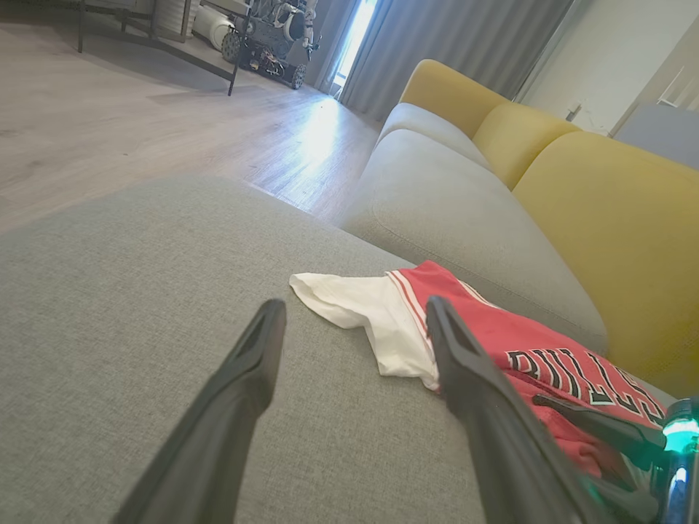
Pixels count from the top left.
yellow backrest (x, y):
(651, 240)
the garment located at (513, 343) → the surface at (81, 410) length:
12 inches
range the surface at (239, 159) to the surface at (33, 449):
55 inches
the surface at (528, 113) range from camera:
74 inches
